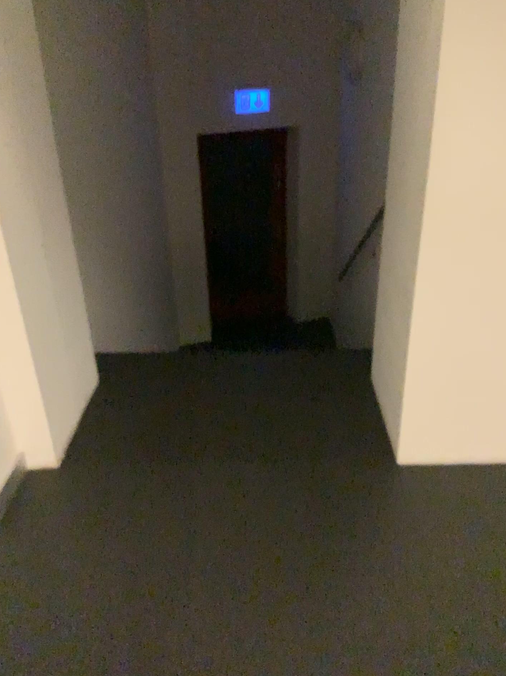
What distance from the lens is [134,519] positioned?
1.87m

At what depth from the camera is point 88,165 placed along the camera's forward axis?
3109 mm

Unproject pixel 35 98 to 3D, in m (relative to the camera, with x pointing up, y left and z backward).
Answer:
(0.80, 0.73, -1.93)

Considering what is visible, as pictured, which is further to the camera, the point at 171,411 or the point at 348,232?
the point at 348,232

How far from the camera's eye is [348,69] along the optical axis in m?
4.48

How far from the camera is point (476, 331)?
1826 mm

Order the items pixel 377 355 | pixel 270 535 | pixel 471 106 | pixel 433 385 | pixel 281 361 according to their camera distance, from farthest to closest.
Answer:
pixel 281 361 → pixel 377 355 → pixel 433 385 → pixel 270 535 → pixel 471 106

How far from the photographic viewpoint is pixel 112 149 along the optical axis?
3682mm

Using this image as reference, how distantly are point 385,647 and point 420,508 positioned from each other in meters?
0.53

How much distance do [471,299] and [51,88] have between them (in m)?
1.68

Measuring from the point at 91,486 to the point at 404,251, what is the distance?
135 cm

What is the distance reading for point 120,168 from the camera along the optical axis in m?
3.92

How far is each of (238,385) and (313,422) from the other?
1.40ft

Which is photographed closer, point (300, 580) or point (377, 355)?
point (300, 580)

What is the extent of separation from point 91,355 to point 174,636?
1577 millimetres

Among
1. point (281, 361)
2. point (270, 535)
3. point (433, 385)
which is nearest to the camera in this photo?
point (270, 535)

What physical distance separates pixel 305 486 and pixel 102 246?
195 centimetres

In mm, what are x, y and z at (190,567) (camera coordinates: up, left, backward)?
(-669, 183, -1694)

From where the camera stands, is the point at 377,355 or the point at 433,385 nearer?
the point at 433,385

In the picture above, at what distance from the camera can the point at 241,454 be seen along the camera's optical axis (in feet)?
7.04

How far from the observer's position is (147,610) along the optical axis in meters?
1.57

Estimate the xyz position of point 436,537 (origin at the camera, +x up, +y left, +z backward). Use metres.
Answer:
(-0.61, -0.56, -1.77)

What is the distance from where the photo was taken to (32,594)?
1631mm
